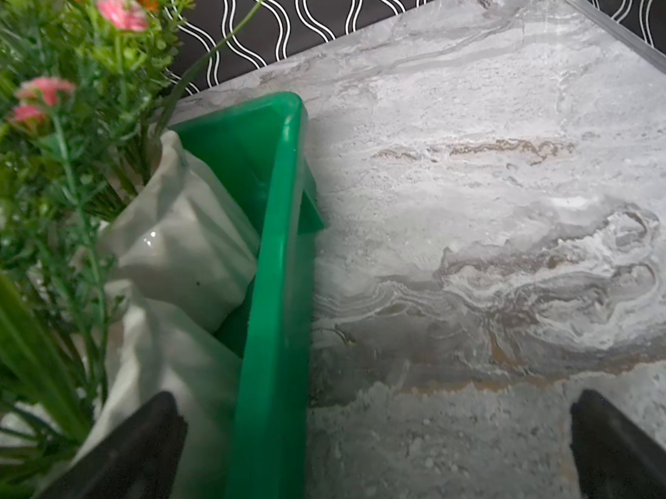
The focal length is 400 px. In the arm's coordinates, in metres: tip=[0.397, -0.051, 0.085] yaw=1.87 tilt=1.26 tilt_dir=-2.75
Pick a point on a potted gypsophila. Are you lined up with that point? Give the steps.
Potted gypsophila: pixel (5, 96)
Spot straight below the gripper: (433, 487)
Offset right in the image ≈ -0.072 m
Offset up in the image ≈ 0.046 m
Image right, in the arm's axes = (cos(yaw), sin(yaw)) = (cos(1.87), sin(1.87)) = (-0.295, 0.956)
Image up, in the arm's axes = (-sin(yaw), cos(yaw)) = (-0.956, -0.295)
Move = offset right × image right + offset up × image up = -0.072 × (-0.295, 0.956) + 0.046 × (-0.956, -0.295) = (-0.023, -0.082) m
New position = tip + move = (0.397, -0.051) + (-0.023, -0.082) = (0.374, -0.133) m
Length of the move = √((-0.023)² + (-0.082)²) = 0.085 m
Lined up (within 0.02 m)? 0.085 ≥ 0.02, so no
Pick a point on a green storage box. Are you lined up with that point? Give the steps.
Green storage box: pixel (249, 137)
Spot straight below the gripper: (433, 487)
Offset right in the image ≈ -0.090 m
Offset up in the image ≈ 0.159 m
Image right, in the arm's axes = (cos(yaw), sin(yaw)) = (cos(1.87), sin(1.87)) = (-0.295, 0.956)
Image up, in the arm's axes = (-sin(yaw), cos(yaw)) = (-0.956, -0.295)
Move = offset right × image right + offset up × image up = -0.090 × (-0.295, 0.956) + 0.159 × (-0.956, -0.295) = (-0.125, -0.133) m
New position = tip + move = (0.397, -0.051) + (-0.125, -0.133) = (0.272, -0.184) m
Length of the move = √((-0.125)² + (-0.133)²) = 0.183 m
Lined up (within 0.02 m)? 0.183 ≥ 0.02, so no
